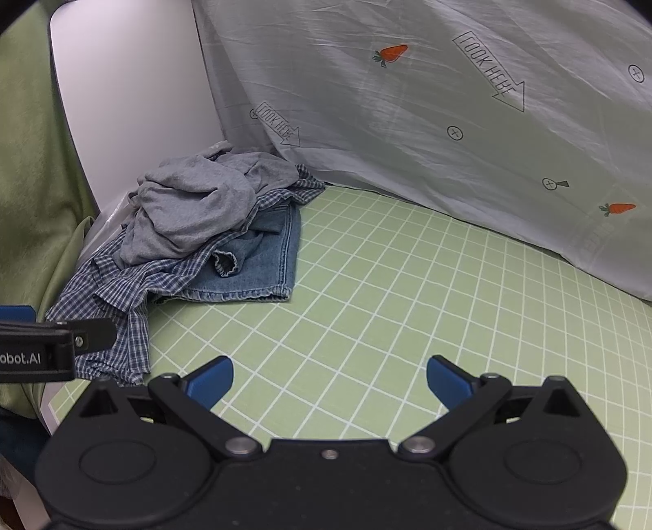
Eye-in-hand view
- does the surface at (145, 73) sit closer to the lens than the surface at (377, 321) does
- No
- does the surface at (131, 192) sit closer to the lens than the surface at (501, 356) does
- No
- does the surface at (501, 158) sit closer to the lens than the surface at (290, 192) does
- Yes
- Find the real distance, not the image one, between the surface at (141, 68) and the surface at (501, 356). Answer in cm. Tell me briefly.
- Somewhere around 85cm.
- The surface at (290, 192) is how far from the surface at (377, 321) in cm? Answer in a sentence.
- It comes to 30cm.
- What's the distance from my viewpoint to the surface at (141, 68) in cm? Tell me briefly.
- Somewhere near 44cm.
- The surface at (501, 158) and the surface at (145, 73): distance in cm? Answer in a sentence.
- I get 75cm.
